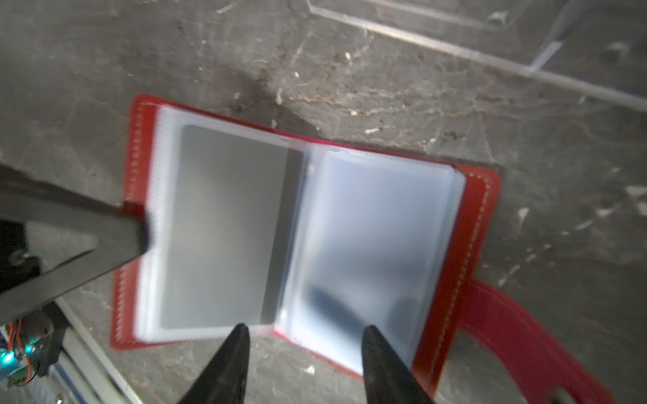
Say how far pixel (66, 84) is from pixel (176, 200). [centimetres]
I'd say 21.2 centimetres.
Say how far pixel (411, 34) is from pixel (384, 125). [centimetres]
I'd say 3.7 centimetres.
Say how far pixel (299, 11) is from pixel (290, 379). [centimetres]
I'd say 18.9 centimetres.
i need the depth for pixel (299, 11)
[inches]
Roughly 4.8 inches.
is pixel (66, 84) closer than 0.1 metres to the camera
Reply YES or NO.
NO
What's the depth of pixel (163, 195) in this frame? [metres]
I'd say 0.093 metres.
